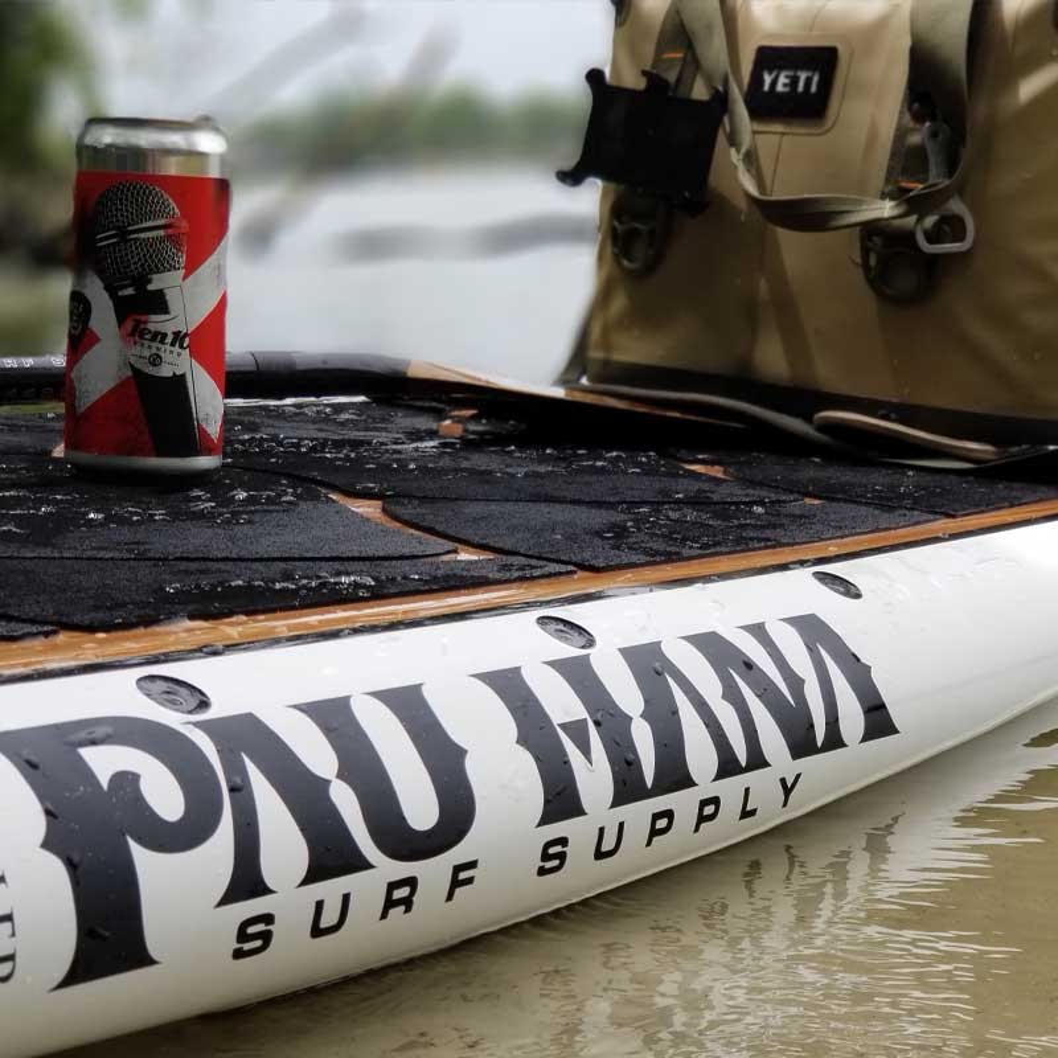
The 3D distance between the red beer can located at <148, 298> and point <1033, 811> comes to 0.48 metres.
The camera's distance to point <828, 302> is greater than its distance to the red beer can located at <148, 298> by 0.41 metres.
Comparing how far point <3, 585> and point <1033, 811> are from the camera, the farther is point <1033, 811>.
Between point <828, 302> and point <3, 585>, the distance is 0.70 metres.
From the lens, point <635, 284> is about 1.72 metres away.
